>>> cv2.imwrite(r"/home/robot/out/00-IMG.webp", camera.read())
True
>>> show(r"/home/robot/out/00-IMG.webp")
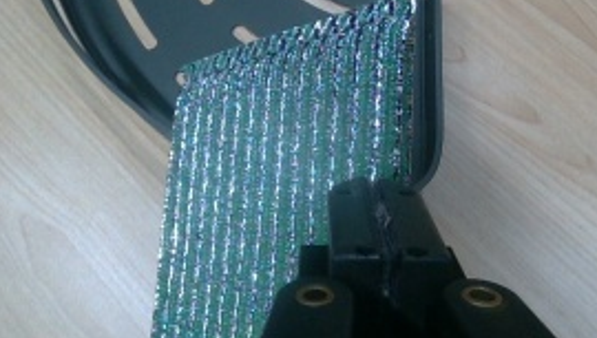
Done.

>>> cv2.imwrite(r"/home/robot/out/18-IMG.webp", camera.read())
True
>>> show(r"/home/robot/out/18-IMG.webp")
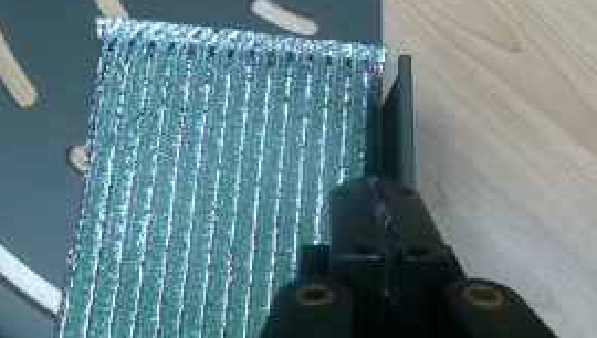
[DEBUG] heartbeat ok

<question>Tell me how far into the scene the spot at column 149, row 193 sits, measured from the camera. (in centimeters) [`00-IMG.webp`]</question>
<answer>24.8</answer>
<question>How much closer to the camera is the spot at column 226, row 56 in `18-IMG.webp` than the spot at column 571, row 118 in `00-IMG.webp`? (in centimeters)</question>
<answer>10.2</answer>
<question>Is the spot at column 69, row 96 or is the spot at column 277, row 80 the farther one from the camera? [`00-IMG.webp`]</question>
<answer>spot at column 69, row 96</answer>
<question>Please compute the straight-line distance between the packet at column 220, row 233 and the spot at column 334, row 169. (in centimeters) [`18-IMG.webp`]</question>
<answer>3.6</answer>
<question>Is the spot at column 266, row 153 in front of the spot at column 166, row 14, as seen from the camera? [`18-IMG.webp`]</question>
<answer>yes</answer>
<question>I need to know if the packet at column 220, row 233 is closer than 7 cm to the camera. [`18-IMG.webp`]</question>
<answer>no</answer>
